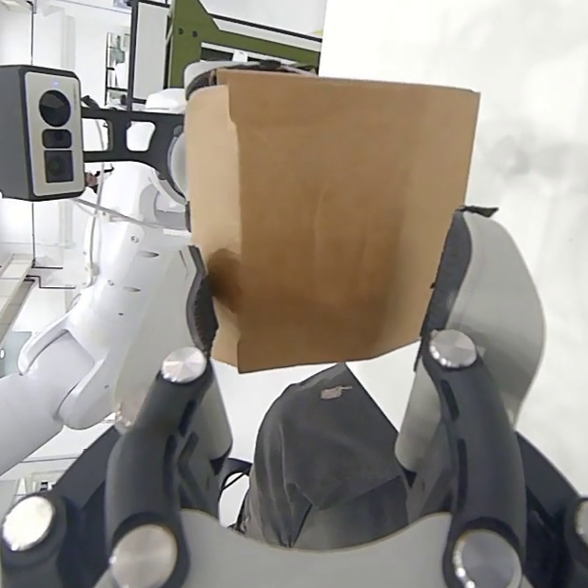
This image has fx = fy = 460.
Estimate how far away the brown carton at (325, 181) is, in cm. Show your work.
True span ≈ 7.6 cm
Opposite edges: (309, 364), (334, 80)
Span in pixels = √((334 - 309)² + (364 - 80)²) = 285 px
Depth = focal length × true span / span in pixels = 460 × 7.6 / 285 = 12.3 cm
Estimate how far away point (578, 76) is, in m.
0.251
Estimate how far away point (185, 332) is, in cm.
9.6
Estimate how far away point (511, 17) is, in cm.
29.7
